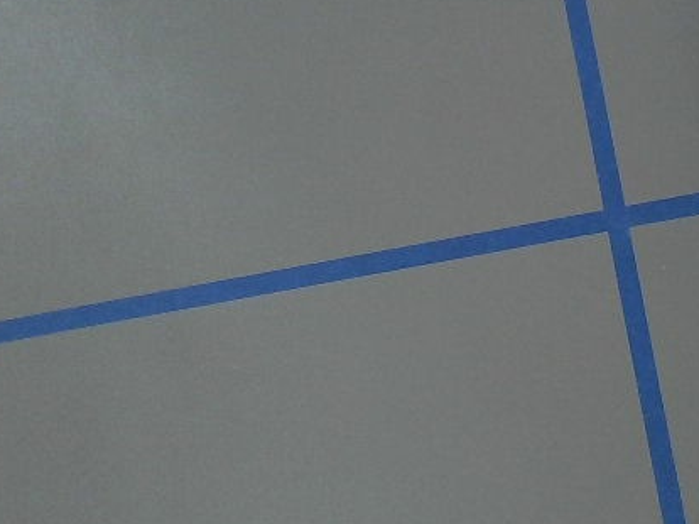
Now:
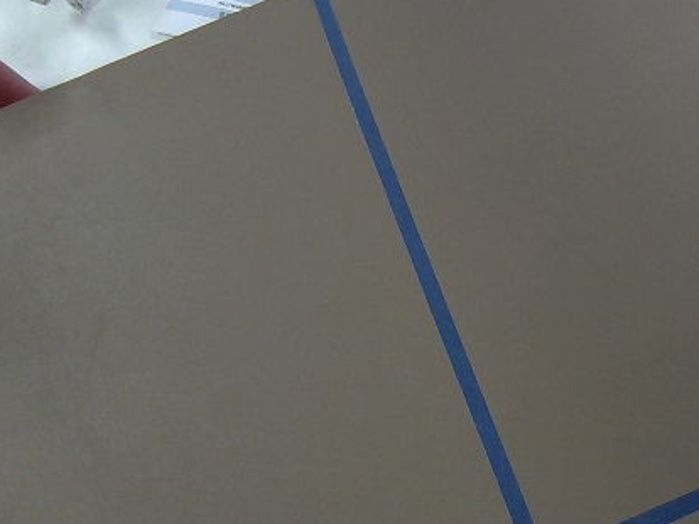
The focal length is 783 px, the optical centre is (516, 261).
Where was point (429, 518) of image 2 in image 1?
[501, 140]
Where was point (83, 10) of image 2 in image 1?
out of view
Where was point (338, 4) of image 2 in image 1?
out of view
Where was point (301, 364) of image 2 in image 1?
out of view
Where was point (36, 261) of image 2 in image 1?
out of view
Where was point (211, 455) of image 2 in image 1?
[256, 18]
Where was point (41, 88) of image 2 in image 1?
out of view
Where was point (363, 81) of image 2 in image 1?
out of view
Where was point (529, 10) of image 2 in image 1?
out of view
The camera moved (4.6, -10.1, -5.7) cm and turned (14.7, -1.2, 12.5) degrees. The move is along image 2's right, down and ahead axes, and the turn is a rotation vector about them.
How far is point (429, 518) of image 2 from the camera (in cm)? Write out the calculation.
Same point in image 1: (501, 140)
Lens distortion: small
With the camera's turn undone = (501, 140) rotated by (-14.7, 1.2, -12.5) degrees = (514, 345)
Disparity in y = 345 - 518 = -173 px
Pixels from centre = 345 - 261 = 84 px
Depth = (focal length * move down - pixels from centre * move ahead) / disparity = (783 * (-10.1) - 84 * (-5.7)) / (-173) = (-7908.3 - (-478.8)) / (-173) = -7429.5 / (-173) = 42.9 cm
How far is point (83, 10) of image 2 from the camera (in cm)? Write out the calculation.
Same point in image 1: out of view, so can't triangulate
Estimated depth: about 67.1 cm
